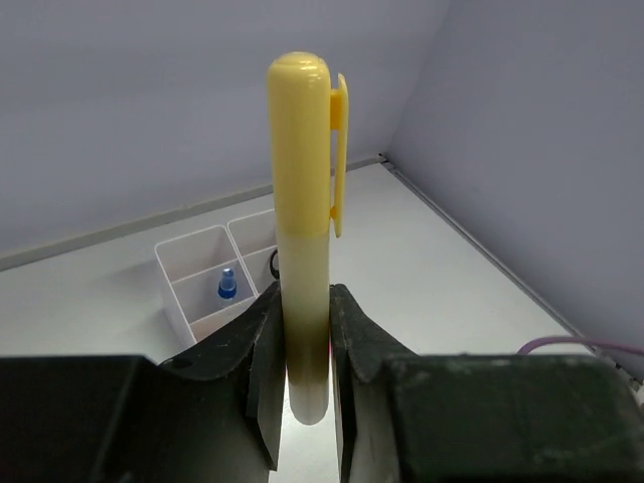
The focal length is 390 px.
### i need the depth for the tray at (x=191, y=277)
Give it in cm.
Looks like 49.1 centimetres.

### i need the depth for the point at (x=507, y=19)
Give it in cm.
Looks like 70.8 centimetres.

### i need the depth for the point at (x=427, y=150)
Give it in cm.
Looks like 93.0 centimetres.

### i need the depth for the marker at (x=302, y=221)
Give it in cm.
Looks like 9.8 centimetres.

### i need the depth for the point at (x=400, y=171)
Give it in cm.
Looks like 100.8 centimetres.

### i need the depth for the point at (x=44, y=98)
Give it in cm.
Looks like 46.9 centimetres.

